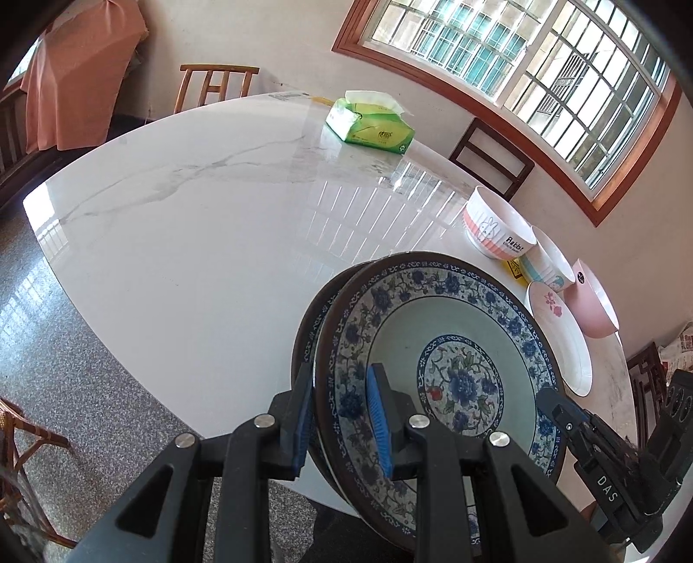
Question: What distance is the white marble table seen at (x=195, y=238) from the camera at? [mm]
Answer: 181 mm.

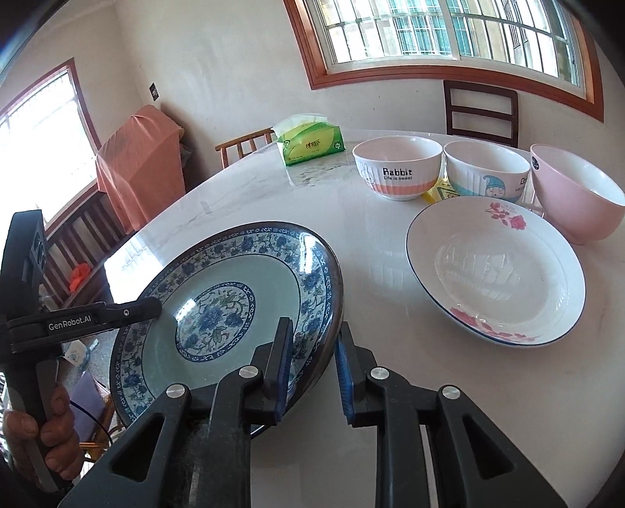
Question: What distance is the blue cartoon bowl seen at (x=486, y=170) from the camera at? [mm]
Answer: 178 mm.

